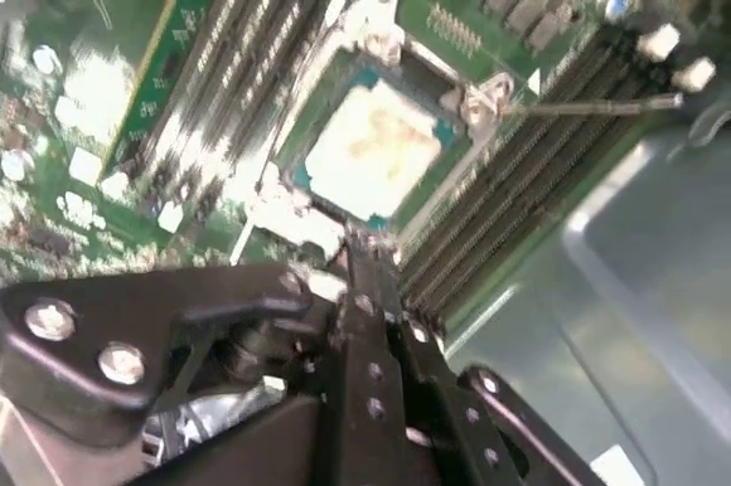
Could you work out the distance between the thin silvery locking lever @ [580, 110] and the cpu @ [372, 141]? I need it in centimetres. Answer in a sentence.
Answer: Measured in 3D, the distance from the thin silvery locking lever @ [580, 110] to the cpu @ [372, 141] is 8.3 centimetres.
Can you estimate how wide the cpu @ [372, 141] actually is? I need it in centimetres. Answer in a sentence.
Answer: The cpu @ [372, 141] has a width of 4.3 centimetres.
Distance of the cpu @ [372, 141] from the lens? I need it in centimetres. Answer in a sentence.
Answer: The camera is separated from the cpu @ [372, 141] by 19.3 centimetres.
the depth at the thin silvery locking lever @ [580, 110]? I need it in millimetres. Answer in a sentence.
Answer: In camera coordinates, the thin silvery locking lever @ [580, 110] has a depth of 194 millimetres.
